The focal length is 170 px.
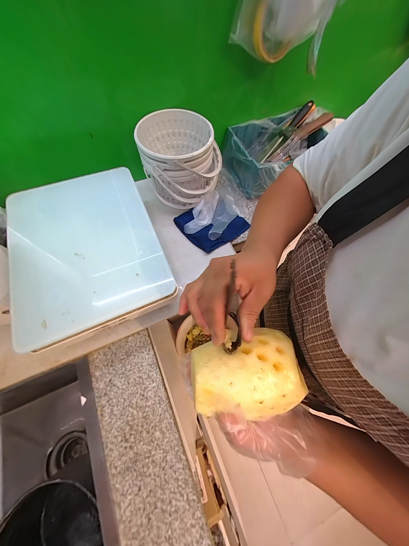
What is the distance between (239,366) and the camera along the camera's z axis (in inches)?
7.27

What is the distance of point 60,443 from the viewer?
1.611 feet

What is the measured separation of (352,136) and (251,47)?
47.4 centimetres

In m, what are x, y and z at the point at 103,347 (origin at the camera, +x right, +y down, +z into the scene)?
(-0.227, 0.167, 0.389)

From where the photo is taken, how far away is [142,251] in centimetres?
33.6

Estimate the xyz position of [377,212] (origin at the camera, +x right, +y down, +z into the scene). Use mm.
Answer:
(154, -54, 156)

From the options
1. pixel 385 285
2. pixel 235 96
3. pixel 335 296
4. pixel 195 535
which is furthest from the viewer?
pixel 235 96

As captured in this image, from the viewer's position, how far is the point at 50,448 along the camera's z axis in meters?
0.49

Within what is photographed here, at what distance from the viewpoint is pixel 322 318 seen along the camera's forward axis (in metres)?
0.19

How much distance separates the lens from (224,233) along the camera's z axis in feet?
1.57

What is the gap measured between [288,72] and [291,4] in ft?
0.67

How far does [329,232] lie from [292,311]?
4.27 inches

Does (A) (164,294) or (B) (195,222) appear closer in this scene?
(A) (164,294)

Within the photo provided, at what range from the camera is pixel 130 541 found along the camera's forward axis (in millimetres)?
281

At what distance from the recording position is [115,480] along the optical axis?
0.31 m

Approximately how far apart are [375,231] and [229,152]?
570 millimetres

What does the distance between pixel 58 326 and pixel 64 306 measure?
31mm

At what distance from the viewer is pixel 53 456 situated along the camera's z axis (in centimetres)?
47.4

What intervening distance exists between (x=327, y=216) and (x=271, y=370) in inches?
6.84

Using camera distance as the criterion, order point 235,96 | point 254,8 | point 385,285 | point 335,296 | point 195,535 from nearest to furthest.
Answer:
point 385,285 < point 335,296 < point 195,535 < point 254,8 < point 235,96

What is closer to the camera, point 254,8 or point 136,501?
point 136,501

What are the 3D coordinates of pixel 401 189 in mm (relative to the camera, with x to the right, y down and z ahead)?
(164, -70, 145)
